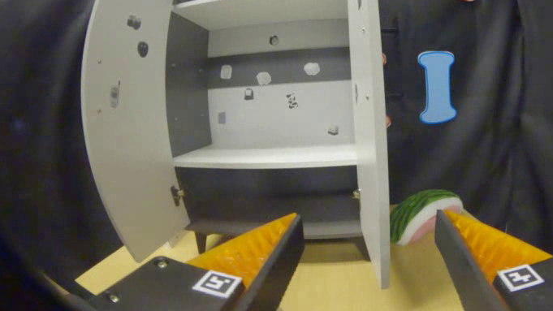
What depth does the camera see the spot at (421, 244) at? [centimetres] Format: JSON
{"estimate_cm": 67.2}

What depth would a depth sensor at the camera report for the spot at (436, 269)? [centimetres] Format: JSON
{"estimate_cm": 55.5}

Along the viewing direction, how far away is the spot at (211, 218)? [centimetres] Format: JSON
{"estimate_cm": 79.1}

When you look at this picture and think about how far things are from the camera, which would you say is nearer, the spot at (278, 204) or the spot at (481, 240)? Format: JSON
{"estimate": "spot at (481, 240)"}

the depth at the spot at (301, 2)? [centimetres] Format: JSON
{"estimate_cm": 56.6}

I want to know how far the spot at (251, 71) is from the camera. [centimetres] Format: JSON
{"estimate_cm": 80.7}

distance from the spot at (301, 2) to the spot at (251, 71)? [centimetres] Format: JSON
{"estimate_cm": 30.8}

